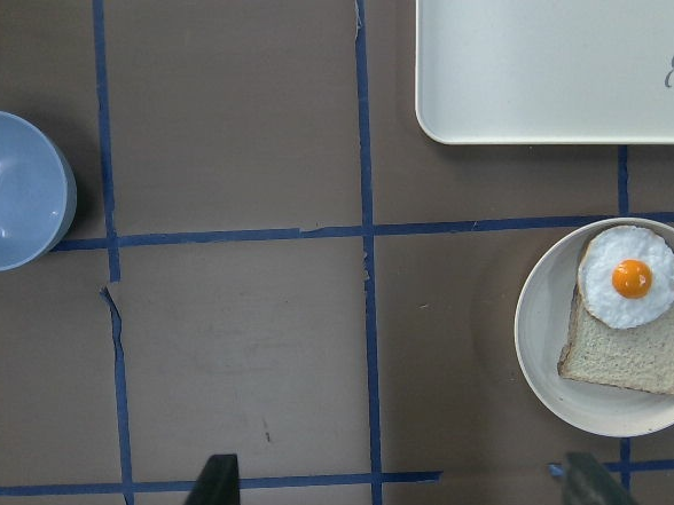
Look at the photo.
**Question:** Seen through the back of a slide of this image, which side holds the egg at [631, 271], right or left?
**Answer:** left

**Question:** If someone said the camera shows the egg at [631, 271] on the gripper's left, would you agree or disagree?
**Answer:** disagree

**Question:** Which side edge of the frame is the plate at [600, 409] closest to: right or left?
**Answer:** right

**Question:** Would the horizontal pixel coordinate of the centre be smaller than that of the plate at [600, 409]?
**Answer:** yes

